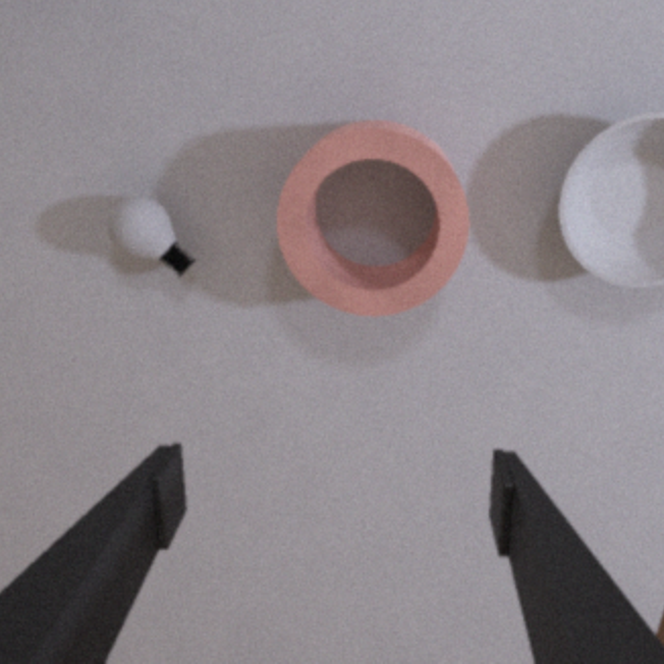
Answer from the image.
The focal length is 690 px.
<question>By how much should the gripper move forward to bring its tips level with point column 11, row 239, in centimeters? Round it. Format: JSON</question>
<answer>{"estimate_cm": 31}</answer>
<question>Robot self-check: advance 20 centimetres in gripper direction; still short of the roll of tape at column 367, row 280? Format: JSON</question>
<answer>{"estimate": true}</answer>
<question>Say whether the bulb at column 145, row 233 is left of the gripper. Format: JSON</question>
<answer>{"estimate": true}</answer>
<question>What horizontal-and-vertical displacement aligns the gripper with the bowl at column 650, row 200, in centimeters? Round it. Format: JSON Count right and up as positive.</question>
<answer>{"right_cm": 17, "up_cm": 2}</answer>
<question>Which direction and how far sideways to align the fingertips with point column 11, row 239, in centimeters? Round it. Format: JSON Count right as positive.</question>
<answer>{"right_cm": -24}</answer>
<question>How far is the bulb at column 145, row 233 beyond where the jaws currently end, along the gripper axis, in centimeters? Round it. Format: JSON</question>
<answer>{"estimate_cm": 27}</answer>
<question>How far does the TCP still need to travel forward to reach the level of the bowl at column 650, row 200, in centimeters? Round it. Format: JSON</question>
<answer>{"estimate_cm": 29}</answer>
